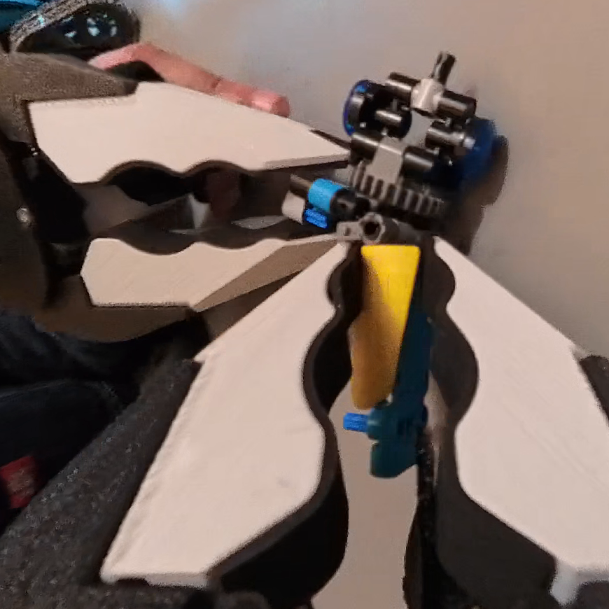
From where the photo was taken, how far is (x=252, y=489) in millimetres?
74

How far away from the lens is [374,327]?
0.13m

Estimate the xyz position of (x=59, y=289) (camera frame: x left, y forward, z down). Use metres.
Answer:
(0.081, 0.213, -0.005)

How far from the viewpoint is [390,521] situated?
0.19 meters

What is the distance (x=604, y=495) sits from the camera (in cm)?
6.6

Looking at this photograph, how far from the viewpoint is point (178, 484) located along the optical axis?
0.08m

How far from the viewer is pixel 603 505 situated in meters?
0.07

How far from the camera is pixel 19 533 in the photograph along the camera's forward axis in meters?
0.07

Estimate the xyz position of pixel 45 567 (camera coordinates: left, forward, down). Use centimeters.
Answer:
(2.8, 6.9, 3.0)

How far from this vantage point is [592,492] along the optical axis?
67mm

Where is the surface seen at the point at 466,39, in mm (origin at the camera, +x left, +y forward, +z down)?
(-47, 151, -73)

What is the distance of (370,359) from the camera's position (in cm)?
13.1
